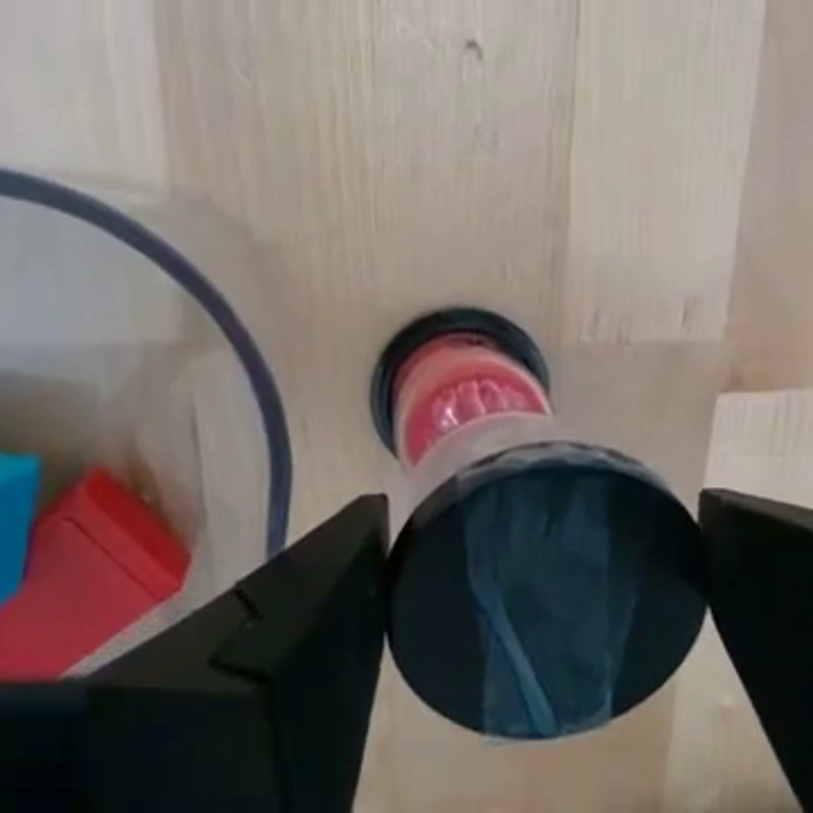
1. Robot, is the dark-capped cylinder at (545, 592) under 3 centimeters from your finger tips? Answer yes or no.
Yes.
